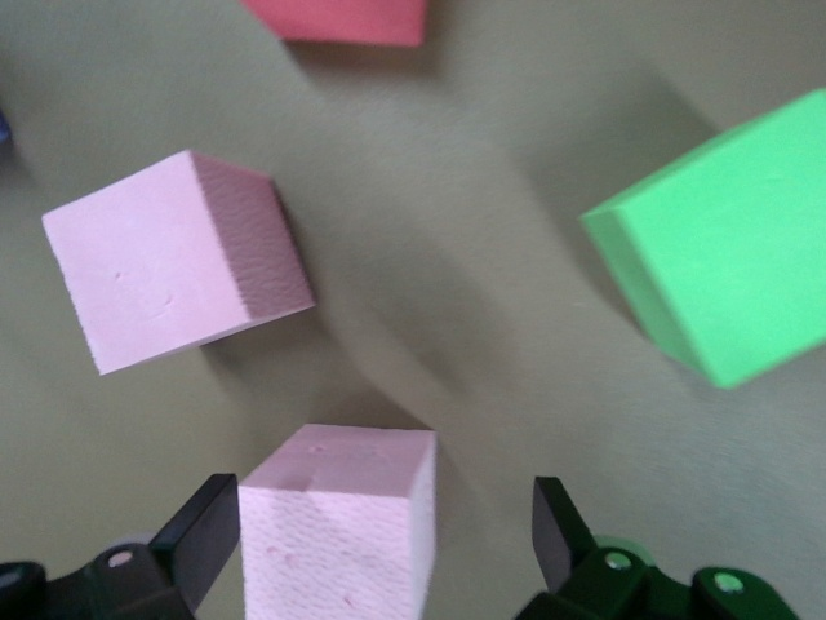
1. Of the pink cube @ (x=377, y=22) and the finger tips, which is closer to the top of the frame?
the pink cube @ (x=377, y=22)
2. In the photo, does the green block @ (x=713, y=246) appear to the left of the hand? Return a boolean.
false
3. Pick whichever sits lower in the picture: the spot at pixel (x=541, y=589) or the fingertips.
the spot at pixel (x=541, y=589)
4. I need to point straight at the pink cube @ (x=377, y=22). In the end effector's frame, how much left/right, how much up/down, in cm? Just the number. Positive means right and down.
[-0.4, -16.7]
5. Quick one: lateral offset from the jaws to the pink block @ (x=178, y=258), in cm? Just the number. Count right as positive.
-6.9
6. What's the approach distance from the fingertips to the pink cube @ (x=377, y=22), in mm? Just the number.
32
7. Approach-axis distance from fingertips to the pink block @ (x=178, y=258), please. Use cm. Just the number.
0.9
